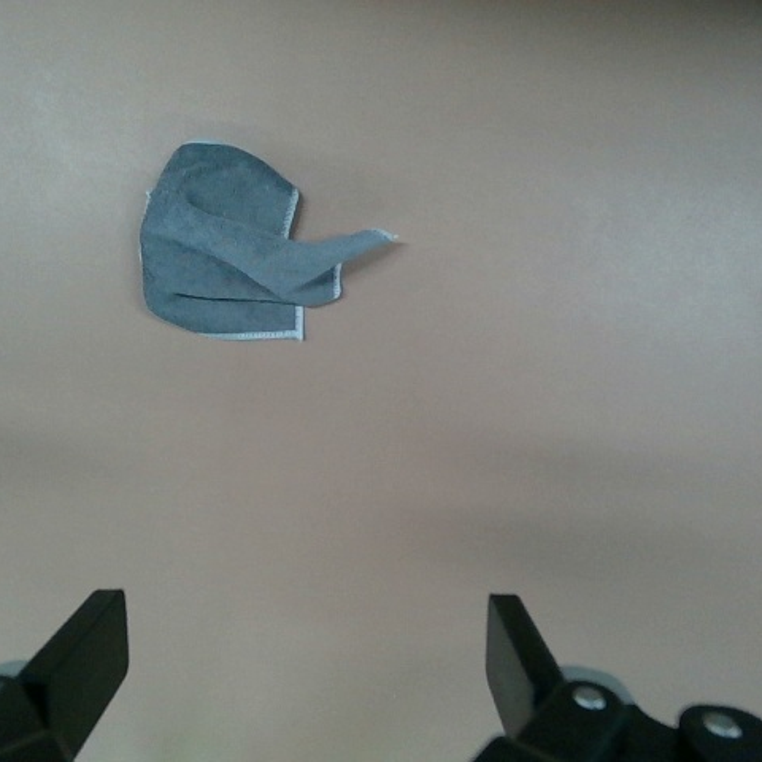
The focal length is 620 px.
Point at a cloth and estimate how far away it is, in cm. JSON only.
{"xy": [224, 270], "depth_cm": 53.6}
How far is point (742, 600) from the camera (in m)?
0.619
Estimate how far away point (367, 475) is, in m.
0.590
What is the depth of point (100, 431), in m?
0.578
